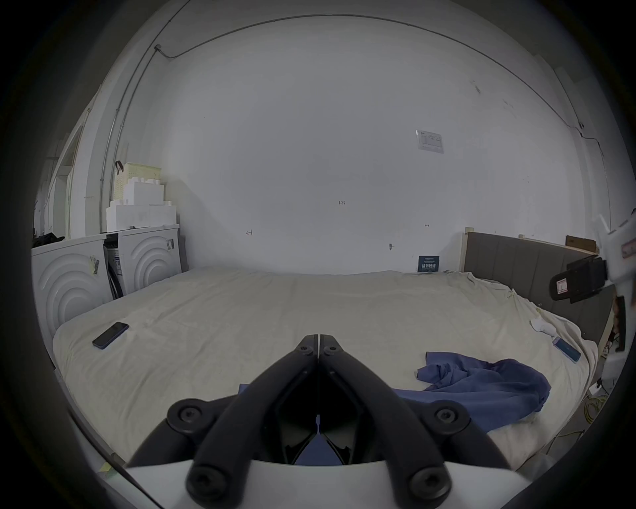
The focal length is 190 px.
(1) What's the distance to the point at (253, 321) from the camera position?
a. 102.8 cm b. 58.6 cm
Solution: b.
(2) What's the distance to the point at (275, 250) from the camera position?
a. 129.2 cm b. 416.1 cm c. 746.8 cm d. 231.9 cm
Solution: a.
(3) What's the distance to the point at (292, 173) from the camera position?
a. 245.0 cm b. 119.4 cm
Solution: b.
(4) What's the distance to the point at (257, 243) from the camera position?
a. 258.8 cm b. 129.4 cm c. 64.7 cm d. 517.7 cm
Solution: b.
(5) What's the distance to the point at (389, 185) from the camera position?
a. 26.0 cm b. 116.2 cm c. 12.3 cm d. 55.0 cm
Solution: b.
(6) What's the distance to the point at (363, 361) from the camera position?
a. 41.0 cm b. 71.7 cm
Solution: a.
